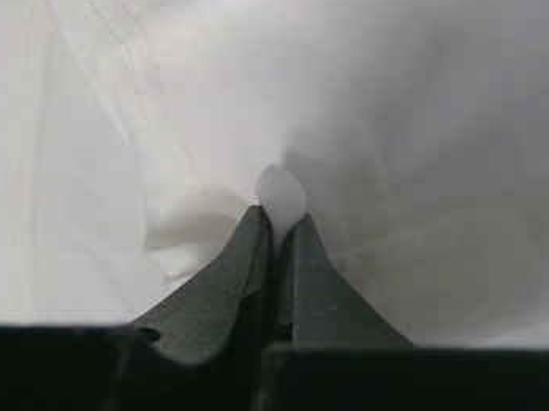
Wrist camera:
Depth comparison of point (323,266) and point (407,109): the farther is point (407,109).
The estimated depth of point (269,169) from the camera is 6.8 inches.
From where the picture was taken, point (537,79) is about 5.9 inches away.
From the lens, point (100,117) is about 7.0 inches away.
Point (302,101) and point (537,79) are 2.4 inches apart.
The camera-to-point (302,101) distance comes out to 6.6 inches.
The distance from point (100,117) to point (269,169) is 2.0 inches.
